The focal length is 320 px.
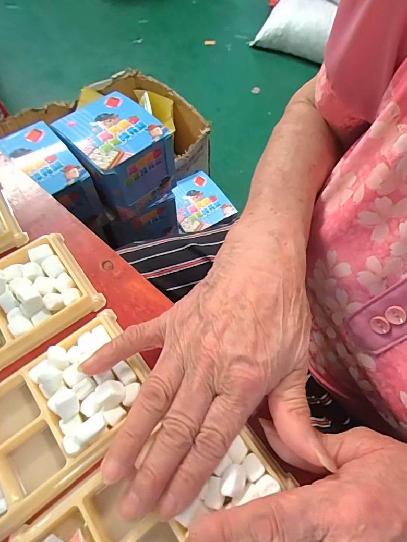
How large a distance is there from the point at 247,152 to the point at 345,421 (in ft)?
3.701

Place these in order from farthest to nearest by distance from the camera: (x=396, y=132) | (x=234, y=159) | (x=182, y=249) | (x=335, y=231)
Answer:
(x=234, y=159)
(x=182, y=249)
(x=335, y=231)
(x=396, y=132)

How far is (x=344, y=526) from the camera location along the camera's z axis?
5.54 inches

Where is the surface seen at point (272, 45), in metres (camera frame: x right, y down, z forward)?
(0.326, -1.068, 1.532)

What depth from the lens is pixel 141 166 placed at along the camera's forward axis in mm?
565

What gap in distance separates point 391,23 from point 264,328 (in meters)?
0.195

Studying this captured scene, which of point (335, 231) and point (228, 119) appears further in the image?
point (228, 119)

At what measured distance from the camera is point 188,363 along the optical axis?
0.594ft

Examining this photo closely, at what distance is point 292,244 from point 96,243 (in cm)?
15.5

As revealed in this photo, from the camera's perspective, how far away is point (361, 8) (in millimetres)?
201

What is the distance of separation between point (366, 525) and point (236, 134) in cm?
135.6

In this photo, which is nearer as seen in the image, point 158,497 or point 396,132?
point 158,497

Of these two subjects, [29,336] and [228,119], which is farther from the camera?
[228,119]

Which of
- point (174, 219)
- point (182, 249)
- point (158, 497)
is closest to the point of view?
point (158, 497)

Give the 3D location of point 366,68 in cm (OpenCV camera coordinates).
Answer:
(11.0, -13.7, 21.9)

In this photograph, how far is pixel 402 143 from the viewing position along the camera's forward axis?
0.180 m

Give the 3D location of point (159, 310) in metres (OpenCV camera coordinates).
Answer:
(-0.032, 0.029, 0.237)

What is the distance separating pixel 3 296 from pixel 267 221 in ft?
0.622

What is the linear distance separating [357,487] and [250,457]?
5.7 cm

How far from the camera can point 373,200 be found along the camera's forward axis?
205 millimetres

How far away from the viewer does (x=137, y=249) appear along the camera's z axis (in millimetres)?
486

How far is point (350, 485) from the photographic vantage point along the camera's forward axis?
150 mm

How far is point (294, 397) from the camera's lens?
0.177m
